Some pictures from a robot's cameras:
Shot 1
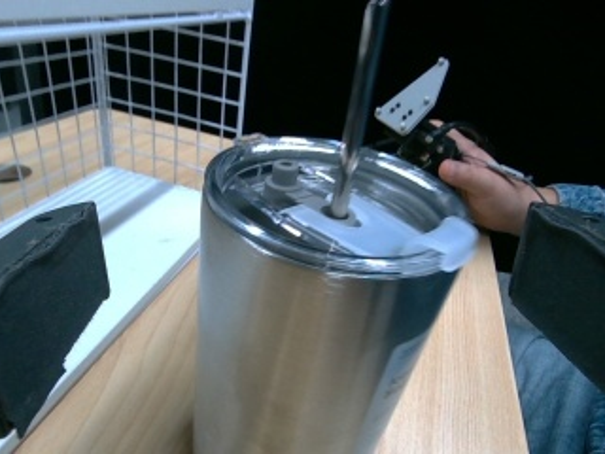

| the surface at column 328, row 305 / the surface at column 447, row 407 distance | 20.6 centimeters |
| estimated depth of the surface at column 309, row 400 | 12.4 centimeters |
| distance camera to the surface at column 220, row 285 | 12.1 centimeters |
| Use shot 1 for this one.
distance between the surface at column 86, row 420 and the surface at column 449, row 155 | 36.1 centimeters |
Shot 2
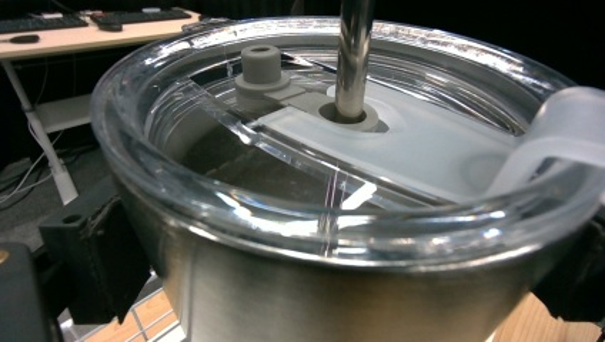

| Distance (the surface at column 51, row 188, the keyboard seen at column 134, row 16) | 94.2 centimeters |
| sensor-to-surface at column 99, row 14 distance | 140.8 centimeters |
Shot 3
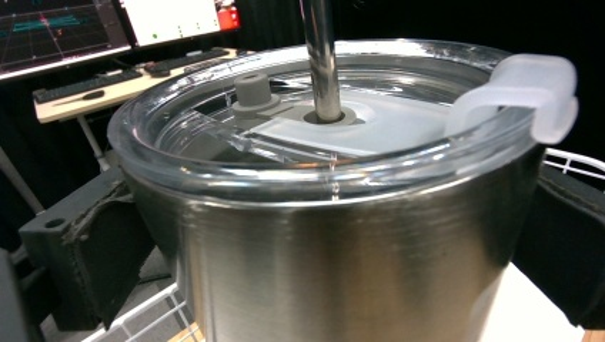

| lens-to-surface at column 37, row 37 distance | 135.6 centimeters |
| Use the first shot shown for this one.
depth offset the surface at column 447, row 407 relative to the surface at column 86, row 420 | 5.1 centimeters |
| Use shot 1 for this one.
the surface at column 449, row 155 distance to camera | 40.0 centimeters |
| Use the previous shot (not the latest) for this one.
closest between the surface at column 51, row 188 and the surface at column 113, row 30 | the surface at column 113, row 30 |
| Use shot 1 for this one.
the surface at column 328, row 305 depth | 10.7 centimeters |
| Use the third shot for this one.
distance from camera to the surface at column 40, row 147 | 154.8 centimeters |
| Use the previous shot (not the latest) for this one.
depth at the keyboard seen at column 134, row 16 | 144.2 centimeters |
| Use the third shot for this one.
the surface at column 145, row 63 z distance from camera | 164.0 centimeters |
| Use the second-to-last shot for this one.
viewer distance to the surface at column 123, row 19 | 138.0 centimeters |
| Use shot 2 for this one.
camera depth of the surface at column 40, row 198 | 147.1 centimeters |
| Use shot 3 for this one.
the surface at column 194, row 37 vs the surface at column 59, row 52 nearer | the surface at column 59, row 52 |
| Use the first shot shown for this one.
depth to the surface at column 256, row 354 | 12.2 centimeters |
